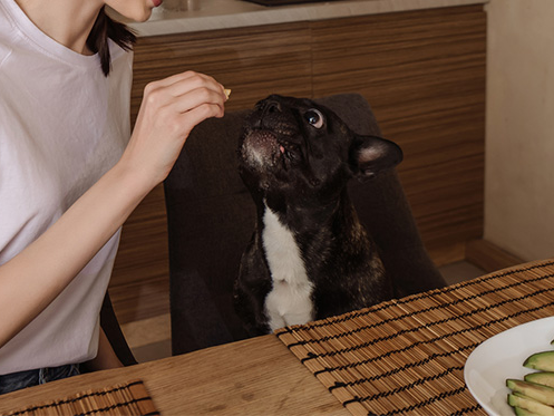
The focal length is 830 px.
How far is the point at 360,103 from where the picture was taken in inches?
61.5

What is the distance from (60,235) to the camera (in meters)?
0.93

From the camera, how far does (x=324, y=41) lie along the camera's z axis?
8.52 ft

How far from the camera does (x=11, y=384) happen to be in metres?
1.08

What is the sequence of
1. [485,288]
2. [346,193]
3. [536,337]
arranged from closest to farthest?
[536,337] < [485,288] < [346,193]

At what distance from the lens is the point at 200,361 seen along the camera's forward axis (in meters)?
0.88

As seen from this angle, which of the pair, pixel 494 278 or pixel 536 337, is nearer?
pixel 536 337

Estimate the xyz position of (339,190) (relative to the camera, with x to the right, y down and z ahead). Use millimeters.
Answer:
(90, -26, 1190)

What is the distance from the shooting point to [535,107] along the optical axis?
270 cm

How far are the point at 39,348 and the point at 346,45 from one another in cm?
176

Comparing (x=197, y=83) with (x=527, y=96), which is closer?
(x=197, y=83)

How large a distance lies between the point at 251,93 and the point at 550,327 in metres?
1.84

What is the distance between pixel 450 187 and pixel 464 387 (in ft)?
7.30

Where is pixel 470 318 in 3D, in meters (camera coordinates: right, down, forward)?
(0.22, 0.13, 0.95)

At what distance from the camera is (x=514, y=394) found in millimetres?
703

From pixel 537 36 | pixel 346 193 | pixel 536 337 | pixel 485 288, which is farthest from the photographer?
pixel 537 36

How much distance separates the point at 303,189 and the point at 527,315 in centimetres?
36

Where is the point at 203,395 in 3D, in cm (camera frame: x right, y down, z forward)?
(-7, 18, 81)

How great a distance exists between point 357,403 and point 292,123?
1.53 ft

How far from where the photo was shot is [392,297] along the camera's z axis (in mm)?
1299

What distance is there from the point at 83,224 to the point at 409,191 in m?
2.08

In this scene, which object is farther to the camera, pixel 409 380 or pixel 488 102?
pixel 488 102

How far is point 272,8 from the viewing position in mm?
2492
